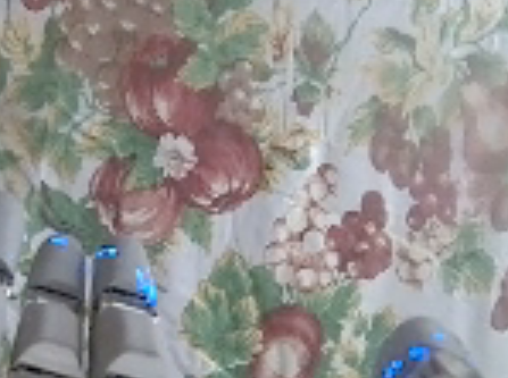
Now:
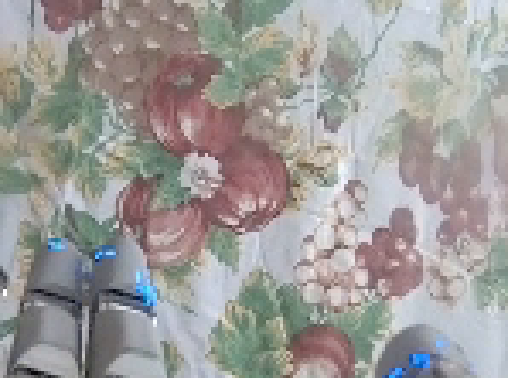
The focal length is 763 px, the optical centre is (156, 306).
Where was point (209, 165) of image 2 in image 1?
[183, 146]
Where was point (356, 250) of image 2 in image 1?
[326, 233]
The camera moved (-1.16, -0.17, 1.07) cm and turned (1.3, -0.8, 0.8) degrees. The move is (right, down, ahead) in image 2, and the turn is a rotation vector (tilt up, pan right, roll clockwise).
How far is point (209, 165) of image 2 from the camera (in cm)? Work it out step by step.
Same point in image 1: (183, 146)
Lens distortion: small, but non-square pixels can throw off triangulation
Depth by eye: about 54.2 cm
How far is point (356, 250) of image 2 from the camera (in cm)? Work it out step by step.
Same point in image 1: (326, 233)
Lens distortion: small, but non-square pixels can throw off triangulation
Depth by eye: about 56.9 cm
